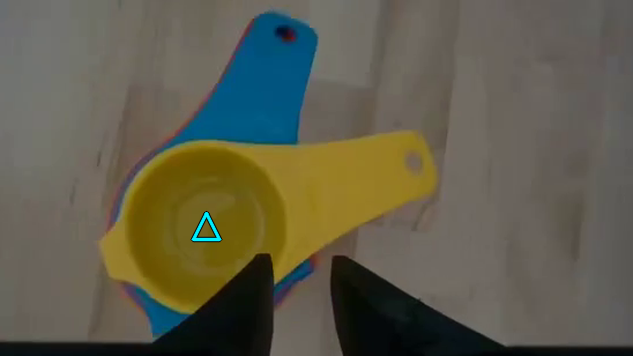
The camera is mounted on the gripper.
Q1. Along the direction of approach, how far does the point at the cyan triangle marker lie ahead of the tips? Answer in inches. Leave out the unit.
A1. 2

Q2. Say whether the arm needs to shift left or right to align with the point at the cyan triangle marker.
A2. left

